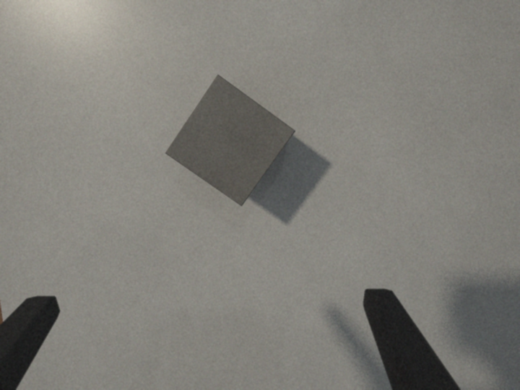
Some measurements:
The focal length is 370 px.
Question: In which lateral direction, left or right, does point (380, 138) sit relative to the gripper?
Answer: right

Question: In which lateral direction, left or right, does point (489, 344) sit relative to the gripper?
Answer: right

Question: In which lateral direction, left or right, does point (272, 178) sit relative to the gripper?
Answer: right

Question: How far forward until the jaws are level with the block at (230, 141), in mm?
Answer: 116

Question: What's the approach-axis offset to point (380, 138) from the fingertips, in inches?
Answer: 6.3

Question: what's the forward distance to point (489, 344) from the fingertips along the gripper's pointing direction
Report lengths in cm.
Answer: 11.8

